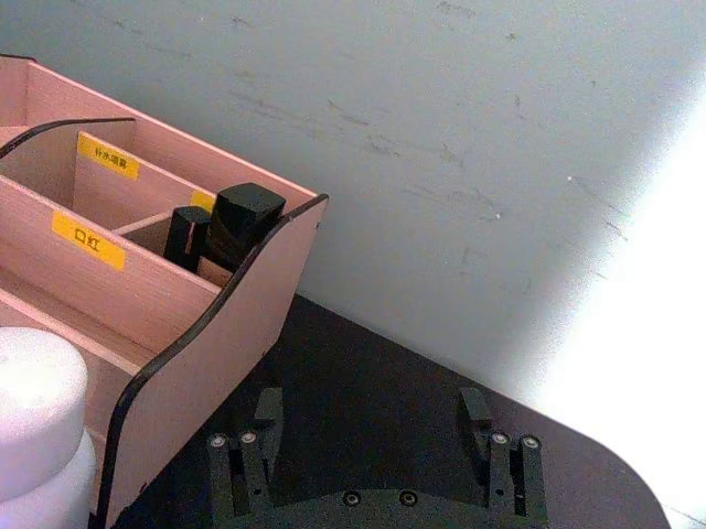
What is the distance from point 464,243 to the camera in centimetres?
39.6

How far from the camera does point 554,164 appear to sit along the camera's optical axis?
35.3cm

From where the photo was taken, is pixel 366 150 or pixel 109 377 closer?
pixel 109 377

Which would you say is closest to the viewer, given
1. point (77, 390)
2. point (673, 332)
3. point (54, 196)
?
point (77, 390)

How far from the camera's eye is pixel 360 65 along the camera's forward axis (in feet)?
1.204

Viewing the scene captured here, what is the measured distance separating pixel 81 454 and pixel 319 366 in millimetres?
251

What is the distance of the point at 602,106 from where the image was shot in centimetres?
32.9

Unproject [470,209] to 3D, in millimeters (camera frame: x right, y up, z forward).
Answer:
(106, 49, 384)

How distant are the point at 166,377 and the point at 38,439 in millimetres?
94

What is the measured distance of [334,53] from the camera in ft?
1.211

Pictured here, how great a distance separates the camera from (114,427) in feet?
0.566

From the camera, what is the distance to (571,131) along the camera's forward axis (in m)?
0.340

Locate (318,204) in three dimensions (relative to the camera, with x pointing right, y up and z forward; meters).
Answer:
(-0.022, 0.041, 0.296)

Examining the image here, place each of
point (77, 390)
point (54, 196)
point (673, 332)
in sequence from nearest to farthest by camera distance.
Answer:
point (77, 390) → point (54, 196) → point (673, 332)

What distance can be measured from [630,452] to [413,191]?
13.07 inches

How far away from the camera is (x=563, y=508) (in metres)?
0.325

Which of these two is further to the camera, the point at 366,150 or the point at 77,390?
the point at 366,150

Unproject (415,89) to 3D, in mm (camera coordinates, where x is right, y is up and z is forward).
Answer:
(54, 146, 361)

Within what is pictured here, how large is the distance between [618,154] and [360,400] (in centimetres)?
28.1

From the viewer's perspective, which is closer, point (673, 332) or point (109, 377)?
point (109, 377)

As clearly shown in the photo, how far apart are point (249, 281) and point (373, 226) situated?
19.9cm

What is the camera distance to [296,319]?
41.1 cm

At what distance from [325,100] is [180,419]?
0.284 meters
